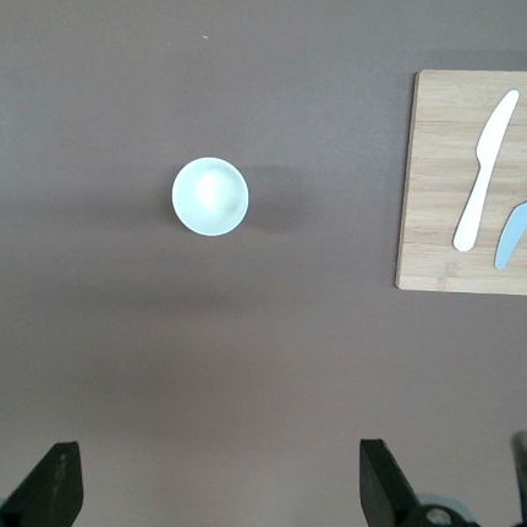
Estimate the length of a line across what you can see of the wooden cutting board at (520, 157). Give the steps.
True size: about 23.8 cm
Edges: (518, 294), (522, 72)
Size in the image = sqrt((522 - 518)^2 + (294 - 72)^2) = 222 px
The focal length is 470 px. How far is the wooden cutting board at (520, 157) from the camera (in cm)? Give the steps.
Depth = focal length * true size / size in the image = 470 * 23.8 / 222 = 50.4 cm
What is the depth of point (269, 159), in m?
0.53
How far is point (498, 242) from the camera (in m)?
0.52
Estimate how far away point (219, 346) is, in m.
0.59
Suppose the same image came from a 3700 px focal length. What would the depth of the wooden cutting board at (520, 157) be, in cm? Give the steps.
Depth = focal length * true size / size in the image = 3700 * 23.8 / 222 = 396.7 cm
